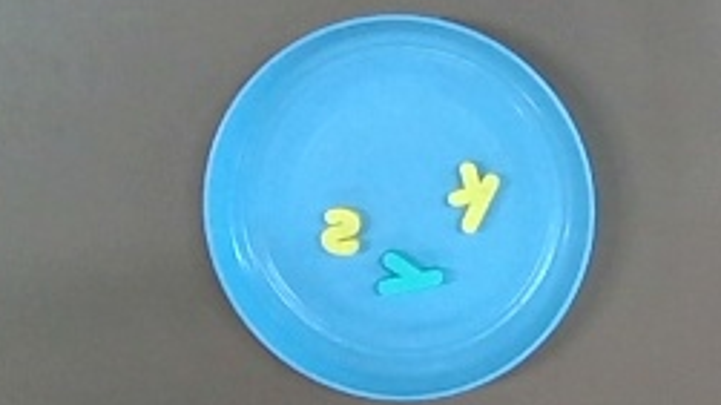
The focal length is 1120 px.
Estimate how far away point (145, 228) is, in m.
0.588
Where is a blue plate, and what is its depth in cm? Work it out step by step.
Position in the image: (400, 185)
Endpoints: (205, 206), (593, 206)
Span in pixels = 593 − 205 = 388 px
Physical span ≈ 19.6 cm
Depth = focal length × physical span ÷ span in pixels = 1120 × 19.6 ÷ 388 = 56.6 cm
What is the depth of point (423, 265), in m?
0.583
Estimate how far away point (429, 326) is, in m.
0.587
